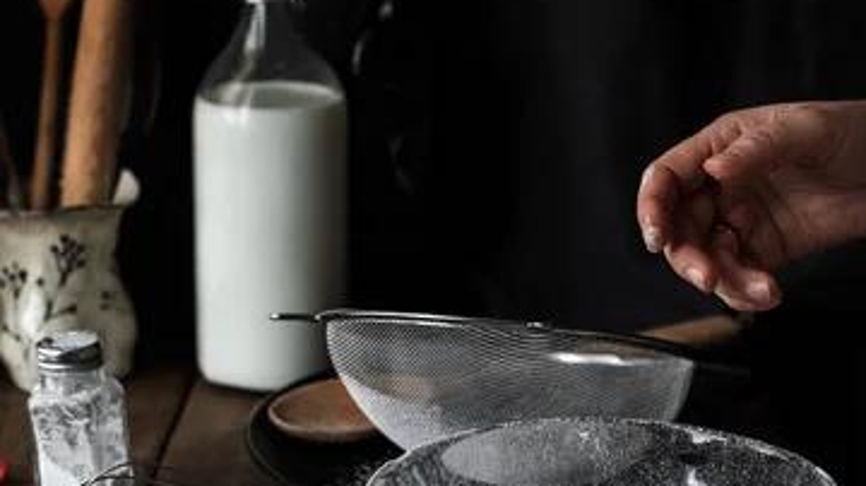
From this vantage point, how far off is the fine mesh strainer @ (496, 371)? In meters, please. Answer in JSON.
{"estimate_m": 1.586}
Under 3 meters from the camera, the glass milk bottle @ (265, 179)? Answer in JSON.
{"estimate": true}
